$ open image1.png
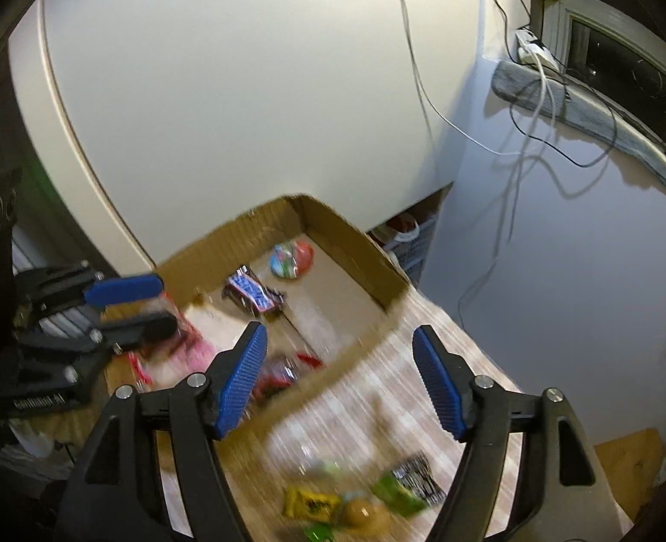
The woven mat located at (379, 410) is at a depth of 19.3 centimetres.
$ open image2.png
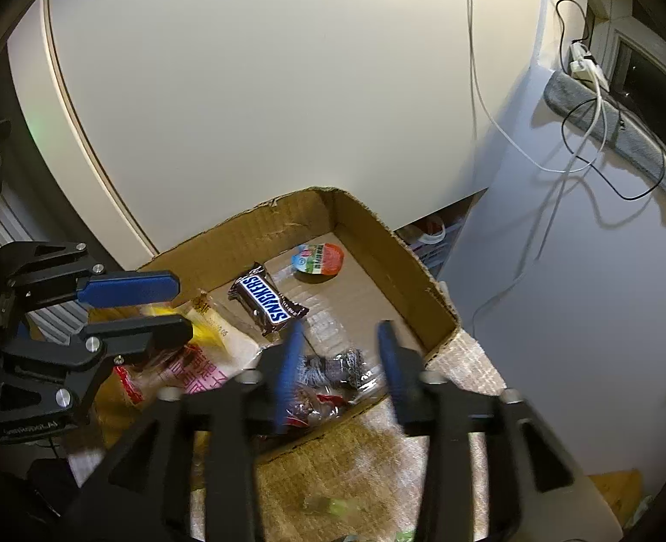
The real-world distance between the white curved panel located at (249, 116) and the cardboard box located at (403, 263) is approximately 17.6 centimetres.
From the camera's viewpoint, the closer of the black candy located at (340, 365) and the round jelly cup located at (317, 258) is the black candy.
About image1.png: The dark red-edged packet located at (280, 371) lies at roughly 17.6 centimetres from the camera.
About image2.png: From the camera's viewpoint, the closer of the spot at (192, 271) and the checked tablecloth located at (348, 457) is the checked tablecloth located at (348, 457).
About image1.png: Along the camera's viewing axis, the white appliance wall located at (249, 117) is 23.3 centimetres out.
